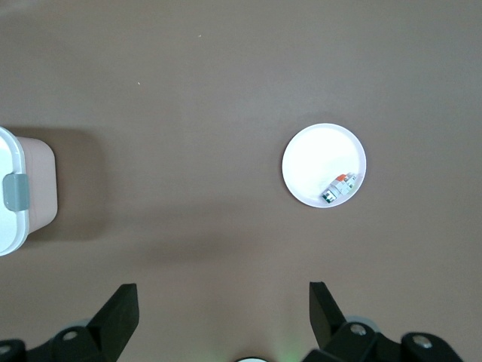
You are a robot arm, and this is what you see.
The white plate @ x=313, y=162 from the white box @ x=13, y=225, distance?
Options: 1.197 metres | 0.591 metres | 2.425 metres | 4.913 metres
0.591 metres
